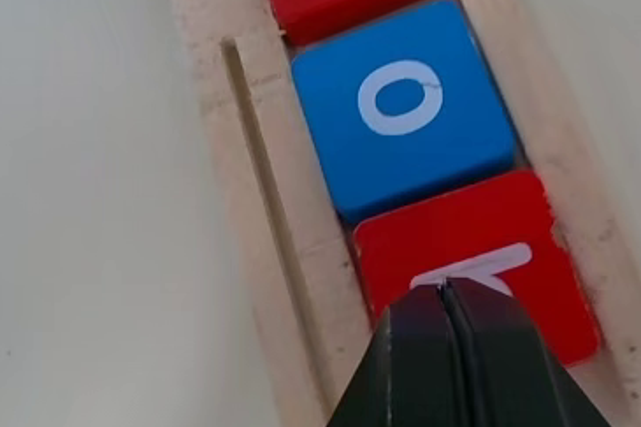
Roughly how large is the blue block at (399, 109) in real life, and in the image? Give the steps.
Physical size ~ 3.2 cm
Edge pixels: (314, 141), (489, 77)
Size in the image = sqrt((489 - 314)**2 + (141 - 77)**2) = 186 px
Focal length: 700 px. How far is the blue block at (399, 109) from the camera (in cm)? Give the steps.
Distance = focal length * physical size / size in the image = 700 * 3.2 / 186 = 12.0 cm
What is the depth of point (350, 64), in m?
0.12
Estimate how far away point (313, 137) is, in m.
0.12
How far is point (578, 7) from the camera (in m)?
0.14
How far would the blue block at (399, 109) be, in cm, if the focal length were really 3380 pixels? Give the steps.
Distance = focal length * physical size / size in the image = 3380 * 3.2 / 186 = 58.2 cm
